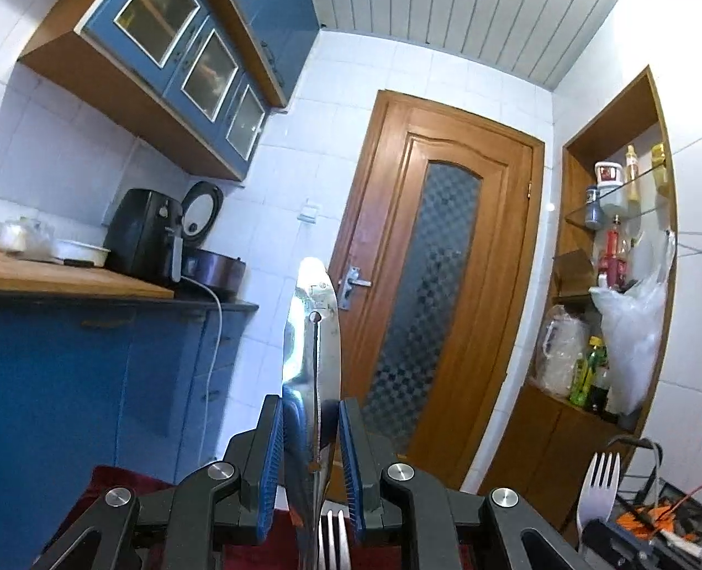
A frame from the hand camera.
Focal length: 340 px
Between the point at 370,326 and the point at 230,463, the one that comes first in depth is the point at 230,463.
The depth of the point at 327,49 is 1.54 m.
The range from the camera to the point at 472,333 is 1.39 m.
The point at 37,382 is at a depth of 0.38 m.
The distance from the point at 37,382 to the point at 472,333 is 1.46 m.
The distance from the camera to the point at 383,56 is 1.53 m.
